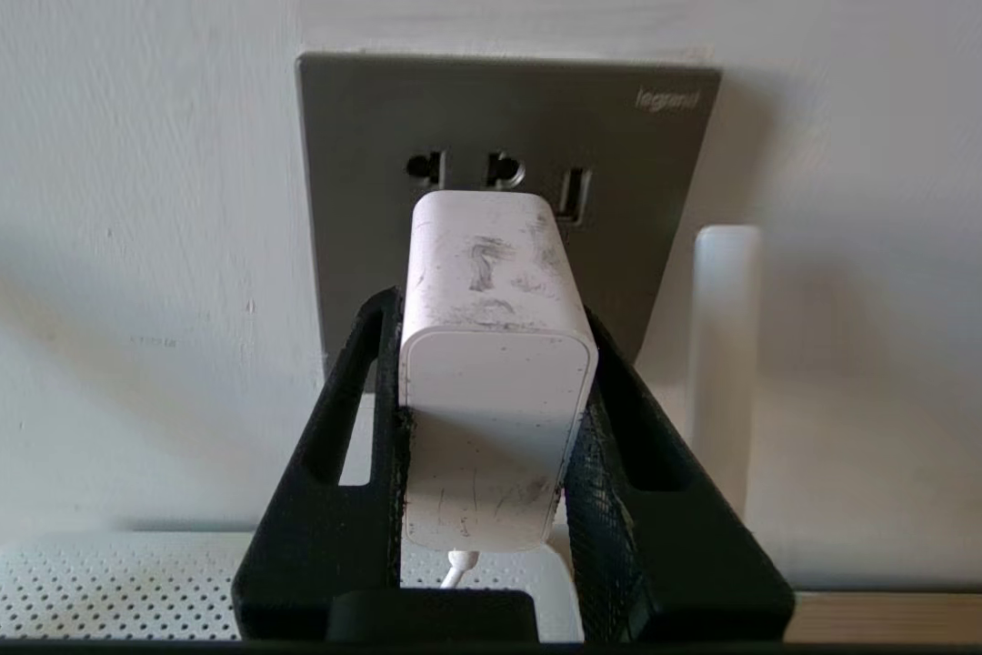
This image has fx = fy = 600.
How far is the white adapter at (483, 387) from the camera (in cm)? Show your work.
Real size ≈ 3.1 cm
Edges: (399, 387), (591, 387)
Size in the image = 591 - 399 = 192 px
Depth = focal length * real size / size in the image = 600 * 3.1 / 192 = 9.7 cm
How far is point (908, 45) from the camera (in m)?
0.129
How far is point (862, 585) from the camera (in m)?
0.248
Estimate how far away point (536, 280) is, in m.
0.103
